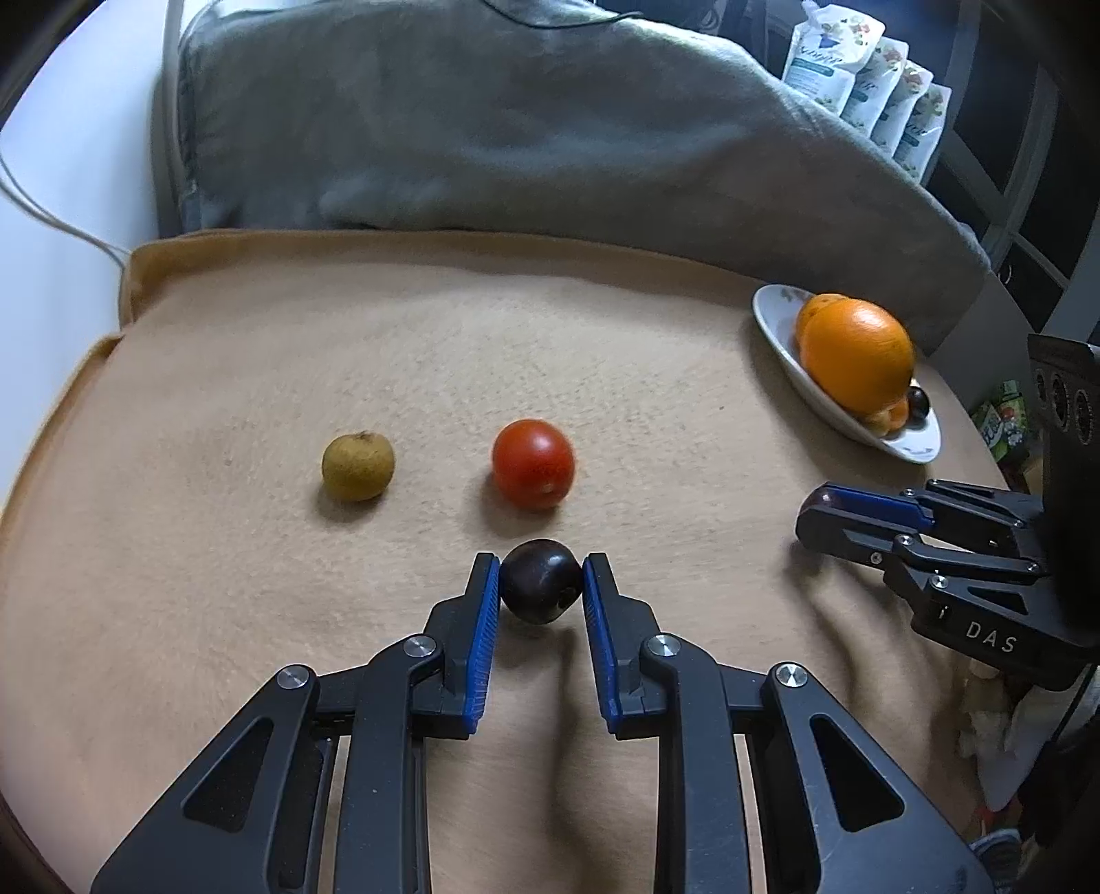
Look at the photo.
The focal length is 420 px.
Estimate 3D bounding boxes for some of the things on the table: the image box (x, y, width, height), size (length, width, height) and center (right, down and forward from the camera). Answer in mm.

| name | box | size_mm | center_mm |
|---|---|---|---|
| red tomato | [492, 419, 83, 91] | [28, 24, 22] | [-7, 9, 148] |

